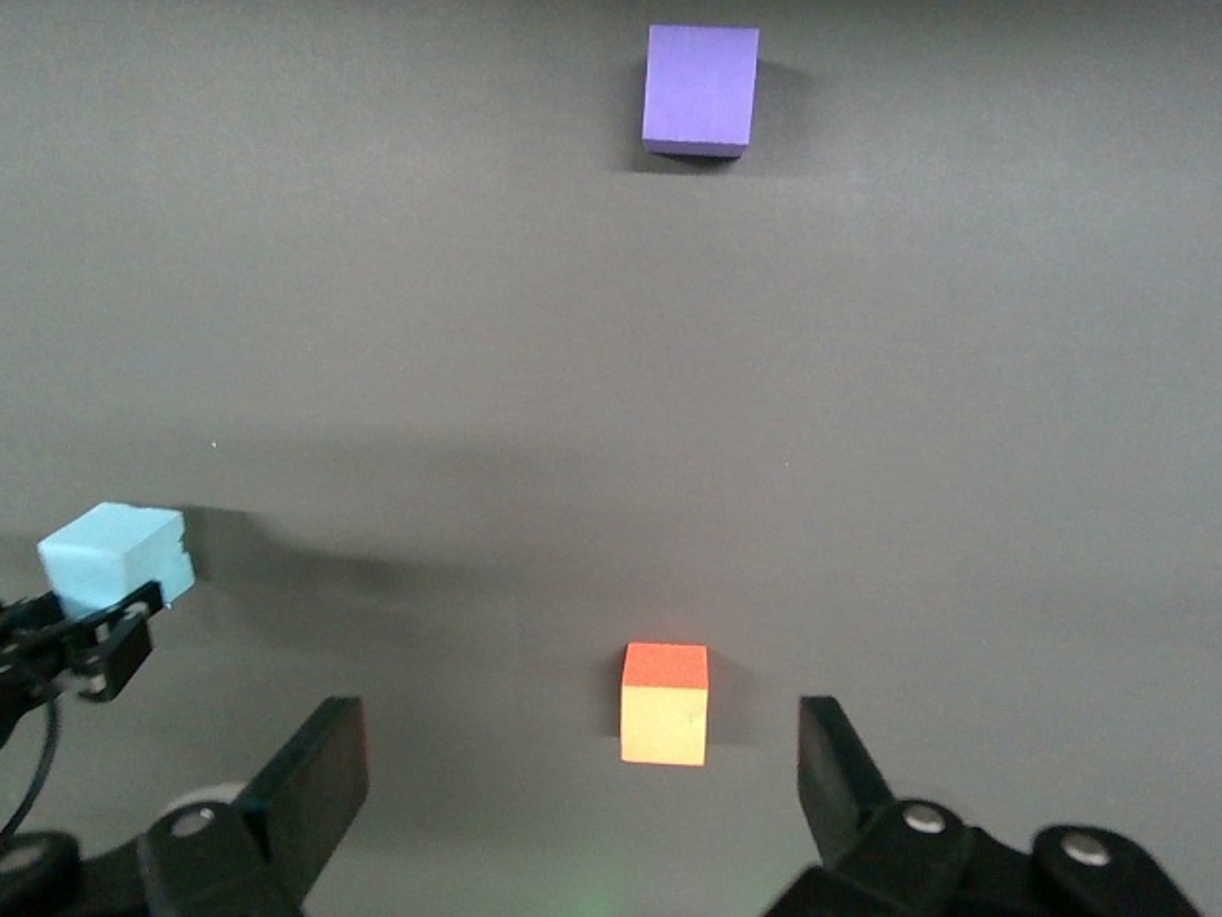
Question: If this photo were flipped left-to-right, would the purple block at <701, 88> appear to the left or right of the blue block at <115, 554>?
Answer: Left.

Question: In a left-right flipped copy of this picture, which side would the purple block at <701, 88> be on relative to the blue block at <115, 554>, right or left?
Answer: Left.

